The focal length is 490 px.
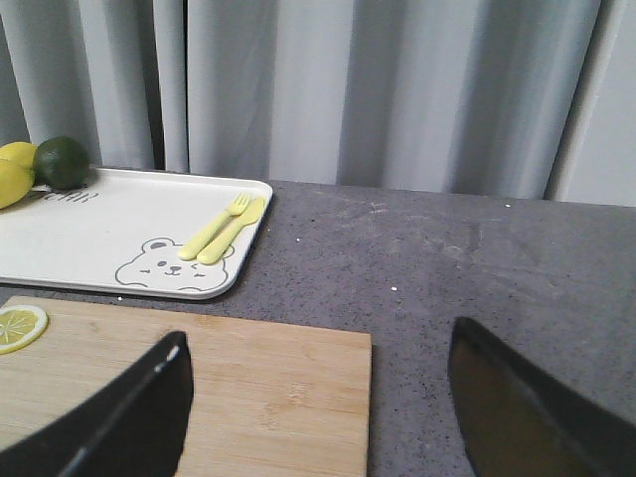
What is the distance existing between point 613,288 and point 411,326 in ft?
0.77

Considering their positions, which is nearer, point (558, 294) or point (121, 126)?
point (558, 294)

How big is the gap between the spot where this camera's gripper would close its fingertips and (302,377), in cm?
27.3

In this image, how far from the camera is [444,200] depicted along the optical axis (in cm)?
69.6

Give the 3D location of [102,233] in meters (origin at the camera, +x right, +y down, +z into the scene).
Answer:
(-0.249, 0.007, 0.577)

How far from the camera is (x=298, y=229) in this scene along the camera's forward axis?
24.09 inches

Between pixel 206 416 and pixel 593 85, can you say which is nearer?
pixel 206 416

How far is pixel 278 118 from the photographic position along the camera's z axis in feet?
2.38

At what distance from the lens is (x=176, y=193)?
0.68 m

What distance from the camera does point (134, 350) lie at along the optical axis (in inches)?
15.62

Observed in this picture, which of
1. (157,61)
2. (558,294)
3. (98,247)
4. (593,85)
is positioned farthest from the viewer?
(157,61)

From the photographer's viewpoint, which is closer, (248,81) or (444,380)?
(444,380)

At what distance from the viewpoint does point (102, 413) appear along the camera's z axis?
79 millimetres

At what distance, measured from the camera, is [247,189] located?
2.258 ft

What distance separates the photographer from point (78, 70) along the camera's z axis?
0.74 m

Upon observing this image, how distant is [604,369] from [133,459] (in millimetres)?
441

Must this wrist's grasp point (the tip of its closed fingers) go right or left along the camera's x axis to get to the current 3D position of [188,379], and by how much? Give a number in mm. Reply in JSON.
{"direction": "left", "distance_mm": 30}

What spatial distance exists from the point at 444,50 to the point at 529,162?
0.665 ft

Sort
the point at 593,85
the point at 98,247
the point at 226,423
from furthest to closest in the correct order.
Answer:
the point at 593,85 > the point at 98,247 > the point at 226,423

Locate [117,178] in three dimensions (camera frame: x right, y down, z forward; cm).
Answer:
(-28.5, -7.0, 71.1)

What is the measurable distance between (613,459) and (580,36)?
681 mm

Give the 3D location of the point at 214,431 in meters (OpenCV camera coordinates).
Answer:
(-0.068, 0.138, 0.332)

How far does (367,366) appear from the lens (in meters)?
0.39

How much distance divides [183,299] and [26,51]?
474mm

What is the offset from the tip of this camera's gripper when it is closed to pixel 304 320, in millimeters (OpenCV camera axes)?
(-13, 56, 342)

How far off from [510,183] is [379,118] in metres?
0.22

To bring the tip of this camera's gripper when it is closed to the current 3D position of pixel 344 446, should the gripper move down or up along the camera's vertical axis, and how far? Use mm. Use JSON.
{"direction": "down", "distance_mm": 113}
